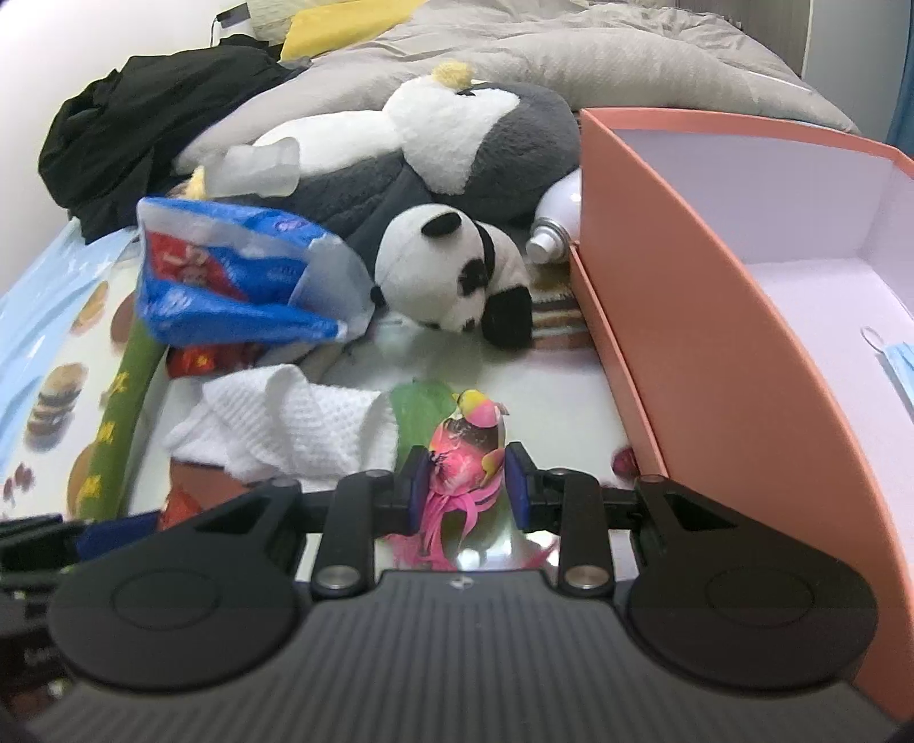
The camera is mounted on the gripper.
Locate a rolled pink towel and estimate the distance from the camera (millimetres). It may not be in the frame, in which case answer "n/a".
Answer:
n/a
Find the large grey-and-white plush. Give the pixel, then the depth in millimetres. It may not be in the frame, in which case answer "n/a".
Answer:
(x=433, y=136), 248mm
What depth would a depth sensor at the camera report for the small pink tasselled toy? I need it in millimetres. It may not be in the frame, in which case answer "n/a".
Answer:
~138mm
Point to an open salmon-pink box. It may not be in the frame, in which case answer "n/a".
Answer:
(x=713, y=319)
i need the depth for the white spray bottle
I need it in millimetres. It may not be in the frame, in which case answer "n/a".
Answer:
~253mm
